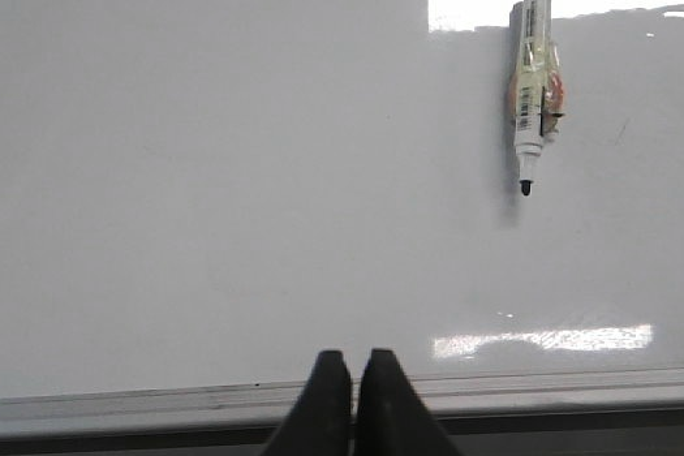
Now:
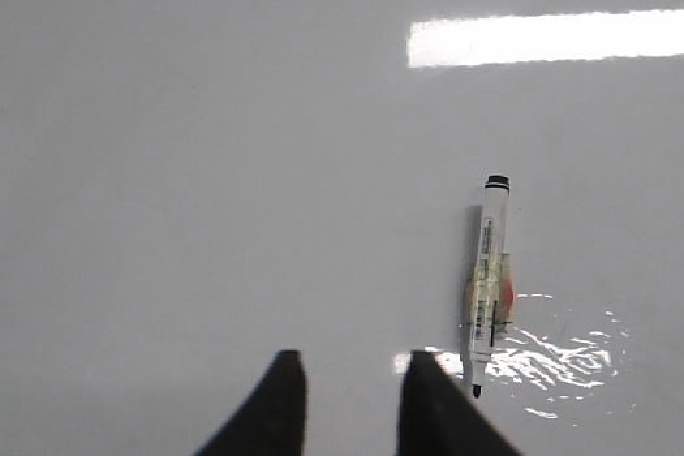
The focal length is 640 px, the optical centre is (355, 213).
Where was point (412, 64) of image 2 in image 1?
out of view
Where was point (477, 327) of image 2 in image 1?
[523, 117]
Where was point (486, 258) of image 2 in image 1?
[531, 41]
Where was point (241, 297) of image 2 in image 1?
[252, 113]
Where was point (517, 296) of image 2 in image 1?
[568, 95]
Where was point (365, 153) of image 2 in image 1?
out of view
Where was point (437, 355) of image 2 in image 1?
[477, 162]
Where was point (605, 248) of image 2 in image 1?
[668, 38]
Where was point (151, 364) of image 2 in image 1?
[155, 185]
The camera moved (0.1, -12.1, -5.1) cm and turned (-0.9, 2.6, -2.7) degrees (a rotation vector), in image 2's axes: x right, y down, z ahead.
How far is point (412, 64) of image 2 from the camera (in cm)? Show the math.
Match in image 1: out of view, so can't triangulate
Depth by eye ≈ 46.0 cm
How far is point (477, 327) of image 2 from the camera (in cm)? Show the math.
Match in image 1: (523, 117)
Lens distortion: small
With the camera's turn undone = (523, 117) rotated by (0.9, -2.6, 2.7) degrees = (497, 115)
Shift in y = 115 − 327 = -212 px
Pixels from centre = 115 − 213 = -98 px
Depth = (focal length × move down − pixels from centre × move ahead) ÷ shift = (640 × (-12.1) − (-98) × (-5.1)) ÷ (-212) = (-7744 − 499.8) ÷ (-212) = -8243.8 ÷ (-212) = 38.9 cm
